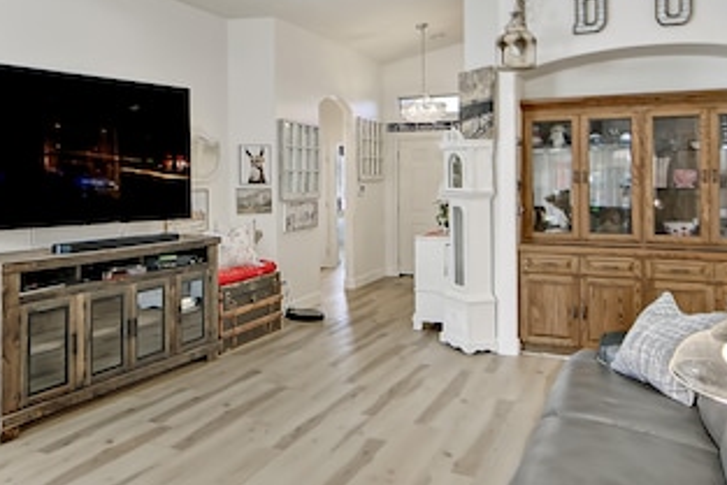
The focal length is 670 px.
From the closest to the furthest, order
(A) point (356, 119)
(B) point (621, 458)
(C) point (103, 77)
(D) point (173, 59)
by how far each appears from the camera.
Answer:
1. (B) point (621, 458)
2. (C) point (103, 77)
3. (D) point (173, 59)
4. (A) point (356, 119)

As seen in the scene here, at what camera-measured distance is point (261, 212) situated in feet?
21.4

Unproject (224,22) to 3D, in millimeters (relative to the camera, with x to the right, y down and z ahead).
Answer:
(-1340, -2119, 6339)

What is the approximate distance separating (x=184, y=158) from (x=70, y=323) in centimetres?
193

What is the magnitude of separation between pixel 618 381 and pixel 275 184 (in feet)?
13.7

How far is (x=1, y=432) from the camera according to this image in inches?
139

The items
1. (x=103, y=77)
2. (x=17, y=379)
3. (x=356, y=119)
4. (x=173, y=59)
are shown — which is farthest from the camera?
(x=356, y=119)

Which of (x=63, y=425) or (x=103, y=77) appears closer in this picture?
(x=63, y=425)

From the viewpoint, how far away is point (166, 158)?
5.27 metres

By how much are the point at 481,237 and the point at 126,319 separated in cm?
272

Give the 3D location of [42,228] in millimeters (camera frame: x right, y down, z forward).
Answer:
(-2142, -98, 4418)

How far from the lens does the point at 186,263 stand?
4877 millimetres

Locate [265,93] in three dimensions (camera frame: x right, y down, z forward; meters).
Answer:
(-0.95, -1.44, 6.42)

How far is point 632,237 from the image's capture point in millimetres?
5258

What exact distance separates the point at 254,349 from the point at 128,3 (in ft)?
9.54

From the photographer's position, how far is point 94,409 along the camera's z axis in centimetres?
405

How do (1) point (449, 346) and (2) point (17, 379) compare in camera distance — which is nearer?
(2) point (17, 379)

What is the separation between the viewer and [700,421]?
2.75 meters

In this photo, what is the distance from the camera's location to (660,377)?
296cm

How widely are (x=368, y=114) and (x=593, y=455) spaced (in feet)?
23.3

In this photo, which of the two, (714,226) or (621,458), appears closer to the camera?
(621,458)

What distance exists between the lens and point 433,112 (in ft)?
25.3

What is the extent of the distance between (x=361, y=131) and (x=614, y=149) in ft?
12.9
